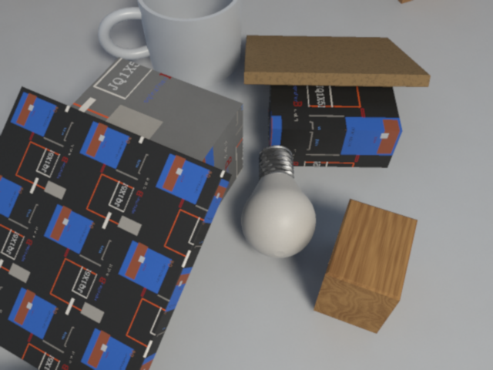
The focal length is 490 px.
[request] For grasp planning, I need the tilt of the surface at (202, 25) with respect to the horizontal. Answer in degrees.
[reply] 90°
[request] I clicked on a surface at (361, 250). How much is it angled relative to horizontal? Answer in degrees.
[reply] 0°
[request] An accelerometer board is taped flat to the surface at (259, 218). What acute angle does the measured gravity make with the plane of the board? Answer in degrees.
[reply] 49°
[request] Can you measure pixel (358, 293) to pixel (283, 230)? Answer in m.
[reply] 0.06 metres
